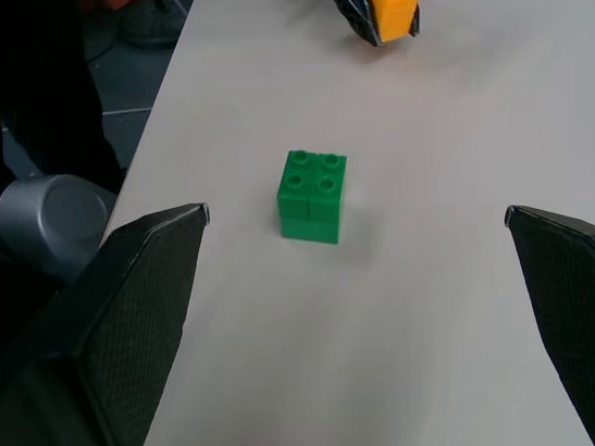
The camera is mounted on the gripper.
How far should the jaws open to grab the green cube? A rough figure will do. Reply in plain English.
The green cube has a width of 3 cm.
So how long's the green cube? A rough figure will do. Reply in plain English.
At full length, the green cube measures close to 4 cm.
